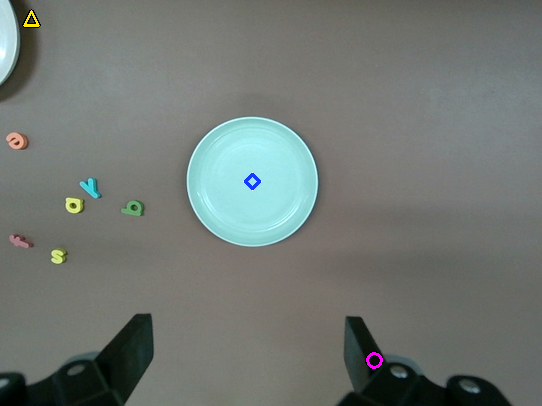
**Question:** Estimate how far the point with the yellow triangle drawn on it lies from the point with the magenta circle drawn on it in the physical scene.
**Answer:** 63.2 cm.

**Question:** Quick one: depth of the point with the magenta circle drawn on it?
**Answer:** 11.4 cm.

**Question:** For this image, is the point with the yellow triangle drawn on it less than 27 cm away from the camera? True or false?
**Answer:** False.

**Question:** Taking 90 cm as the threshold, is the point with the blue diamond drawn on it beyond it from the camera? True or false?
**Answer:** False.

